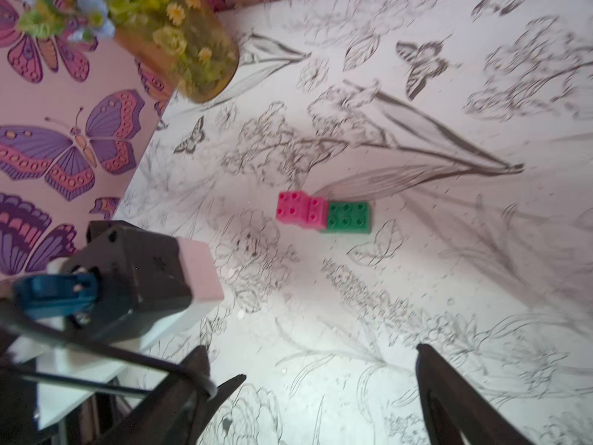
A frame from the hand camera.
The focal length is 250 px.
<question>So how far away from us is point [418, 39] in this picture? In cm, please. Leave out the unit.</question>
<answer>32.5</answer>
<question>Is distance camera to point [492, 128] smaller than 15 centimeters?</question>
<answer>no</answer>
<question>How far is point [428, 155] to point [190, 230]? In cm, please. Leave out the unit.</question>
<answer>37.4</answer>
